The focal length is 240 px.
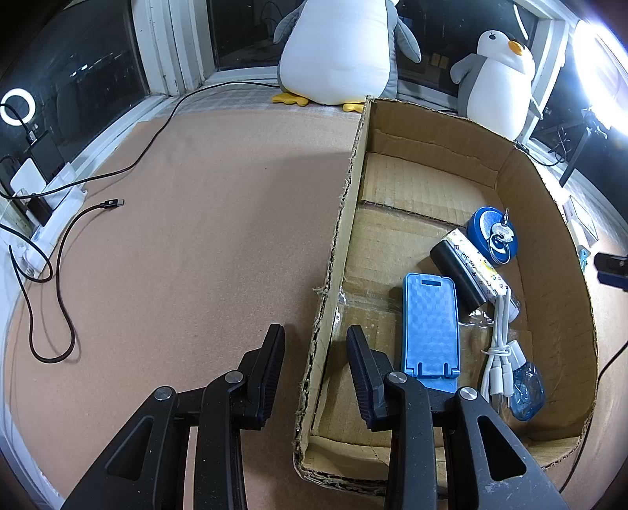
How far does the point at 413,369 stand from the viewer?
0.372 feet

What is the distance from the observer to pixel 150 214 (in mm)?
182

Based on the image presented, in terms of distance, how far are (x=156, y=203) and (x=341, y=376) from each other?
215 millimetres

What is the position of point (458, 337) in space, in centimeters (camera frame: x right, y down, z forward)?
(8.4, 4.1, 12.0)

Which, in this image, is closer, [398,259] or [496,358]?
[496,358]

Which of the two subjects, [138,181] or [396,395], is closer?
[396,395]

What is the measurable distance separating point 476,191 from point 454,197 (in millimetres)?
38

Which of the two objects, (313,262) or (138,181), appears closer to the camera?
(313,262)

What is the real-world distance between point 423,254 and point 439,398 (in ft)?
0.367

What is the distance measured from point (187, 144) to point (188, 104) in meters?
0.185

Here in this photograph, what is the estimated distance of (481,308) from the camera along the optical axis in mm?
135

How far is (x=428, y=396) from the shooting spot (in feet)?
0.216

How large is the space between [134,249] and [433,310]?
9.03 inches

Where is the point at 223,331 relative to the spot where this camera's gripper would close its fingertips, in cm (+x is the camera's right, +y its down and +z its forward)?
(-5.5, 0.4, 0.4)

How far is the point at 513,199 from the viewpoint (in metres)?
0.173

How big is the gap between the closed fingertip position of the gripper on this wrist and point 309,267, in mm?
44

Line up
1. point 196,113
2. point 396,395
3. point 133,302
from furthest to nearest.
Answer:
point 196,113
point 133,302
point 396,395

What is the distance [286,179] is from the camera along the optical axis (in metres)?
0.200

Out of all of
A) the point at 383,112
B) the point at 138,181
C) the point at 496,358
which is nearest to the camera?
the point at 496,358

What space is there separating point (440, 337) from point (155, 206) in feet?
0.825

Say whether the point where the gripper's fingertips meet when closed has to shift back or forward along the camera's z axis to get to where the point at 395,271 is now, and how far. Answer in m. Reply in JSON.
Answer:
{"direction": "forward", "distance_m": 0.022}

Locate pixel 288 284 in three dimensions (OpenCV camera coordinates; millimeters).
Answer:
(-17, 10, 151)

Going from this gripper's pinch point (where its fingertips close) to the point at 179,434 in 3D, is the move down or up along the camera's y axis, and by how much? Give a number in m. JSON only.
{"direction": "down", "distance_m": 0.022}

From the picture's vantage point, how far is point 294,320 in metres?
0.140

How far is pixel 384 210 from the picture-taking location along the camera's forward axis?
179mm

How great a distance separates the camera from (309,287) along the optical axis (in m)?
0.150

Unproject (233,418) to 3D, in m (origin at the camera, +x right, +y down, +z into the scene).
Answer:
(-0.026, 0.048, 0.063)
